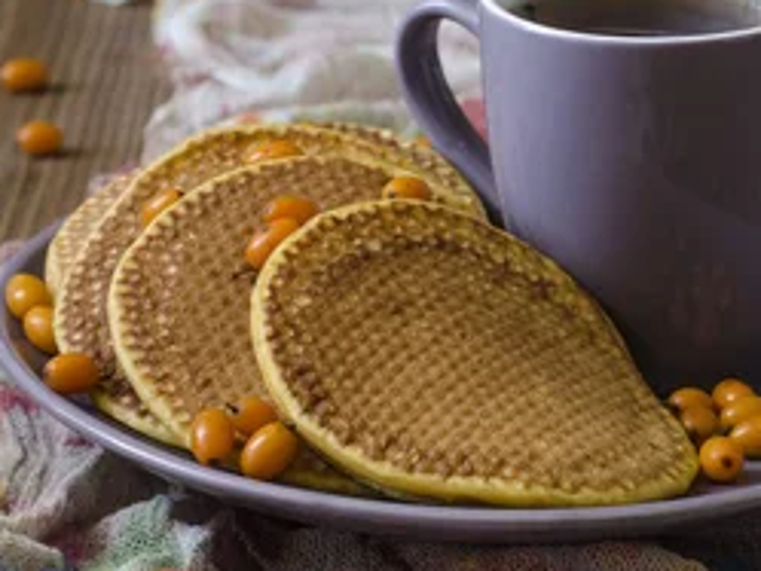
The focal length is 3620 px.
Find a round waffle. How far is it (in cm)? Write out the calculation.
Pixel: (456, 364)
Edges: (261, 273), (692, 474)
Apparent size = sqrt((692 - 261)**2 + (474 - 273)**2) = 476 px
Physical size ~ 11.2 cm
Distance = focal length * physical size / apparent size = 3620 * 11.2 / 476 = 85.2 cm
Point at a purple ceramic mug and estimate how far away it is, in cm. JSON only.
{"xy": [661, 138], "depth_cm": 86.8}
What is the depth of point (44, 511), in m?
0.873
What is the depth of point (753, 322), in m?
0.892
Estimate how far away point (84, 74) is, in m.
1.217
